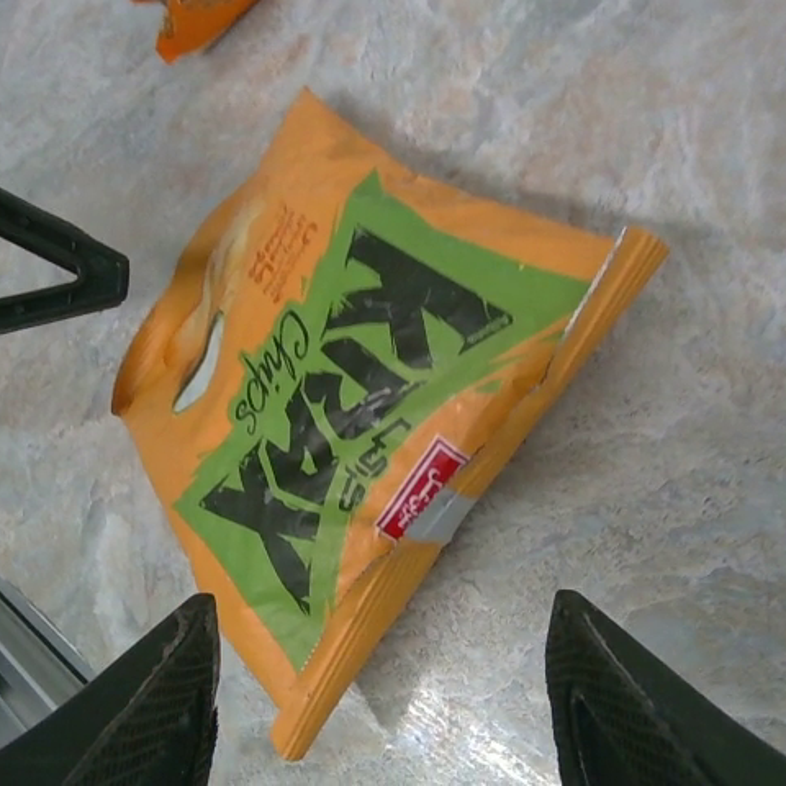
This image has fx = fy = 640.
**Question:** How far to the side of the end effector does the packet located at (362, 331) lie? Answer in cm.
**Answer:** Best guess: 0.6 centimetres to the left.

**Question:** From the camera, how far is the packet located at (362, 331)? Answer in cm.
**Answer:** That's 17.3 centimetres.

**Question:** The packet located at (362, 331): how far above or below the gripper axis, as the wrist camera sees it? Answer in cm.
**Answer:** Moving 1.2 centimetres up aligns it.

